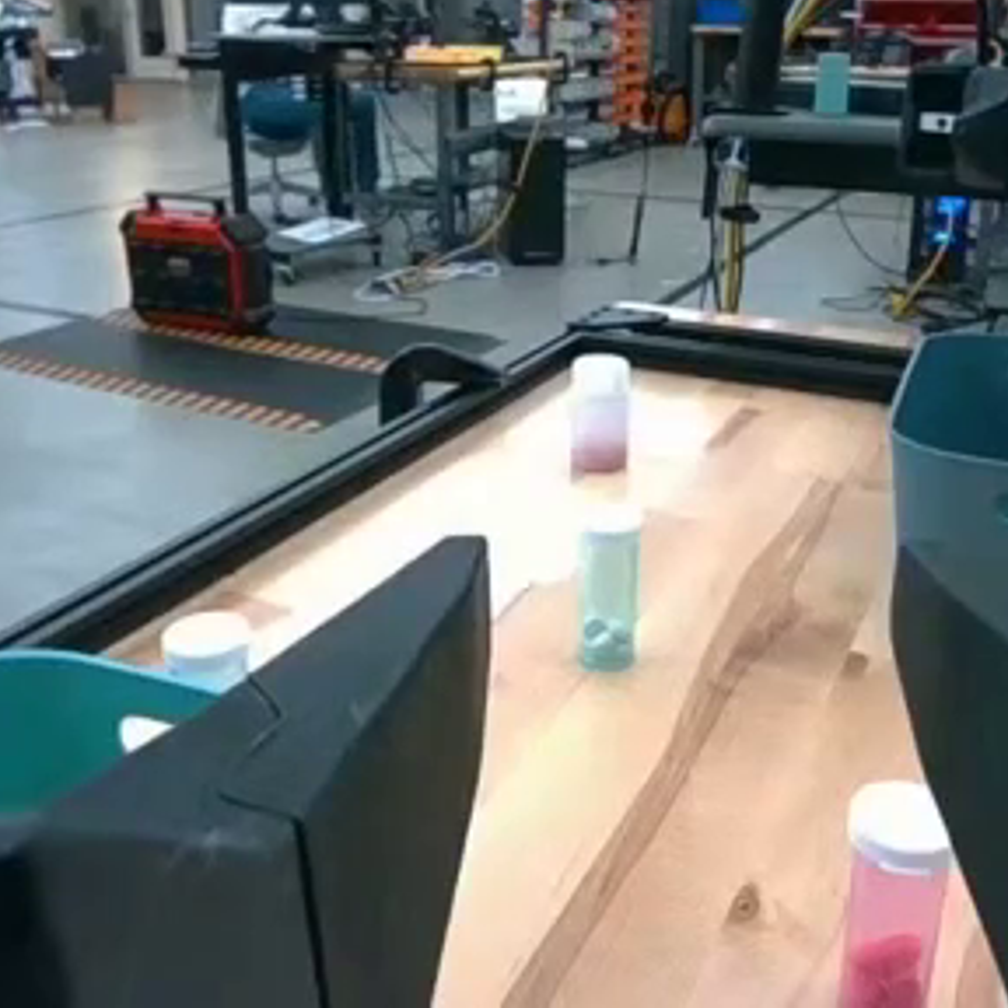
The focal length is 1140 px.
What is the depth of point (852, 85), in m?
1.253
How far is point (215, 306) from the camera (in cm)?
390.9
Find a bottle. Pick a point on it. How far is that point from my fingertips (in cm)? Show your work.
Where the fingertips would meet: pixel (699, 588), depth: about 11.0 cm
Bottle: pixel (901, 845), depth: about 28.6 cm
Ahead = object depth - fingertip depth = 28.6 - 11.0 = 17.6 cm
Right of the fingertips: about 6.8 cm
Down from the fingertips: about 9.6 cm
Total distance = sqrt(ahead^2 + right^2 + down^2) = sqrt(17.6^2 + 6.8^2 + 9.6^2) = 21.2 cm
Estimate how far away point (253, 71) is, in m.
4.356
